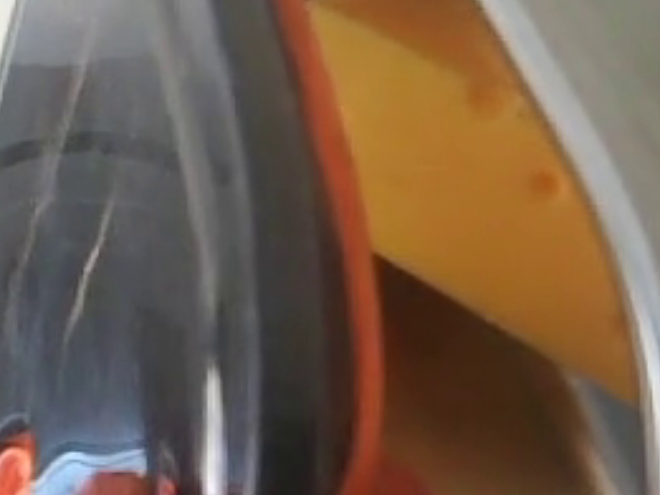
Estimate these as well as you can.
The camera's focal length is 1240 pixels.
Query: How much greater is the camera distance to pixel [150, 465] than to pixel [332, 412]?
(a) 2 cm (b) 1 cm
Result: a
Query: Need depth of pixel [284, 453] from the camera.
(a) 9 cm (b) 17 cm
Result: a
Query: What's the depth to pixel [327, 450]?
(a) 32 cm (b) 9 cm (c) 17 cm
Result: b
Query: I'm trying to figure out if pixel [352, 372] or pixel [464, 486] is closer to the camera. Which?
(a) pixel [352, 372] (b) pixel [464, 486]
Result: a
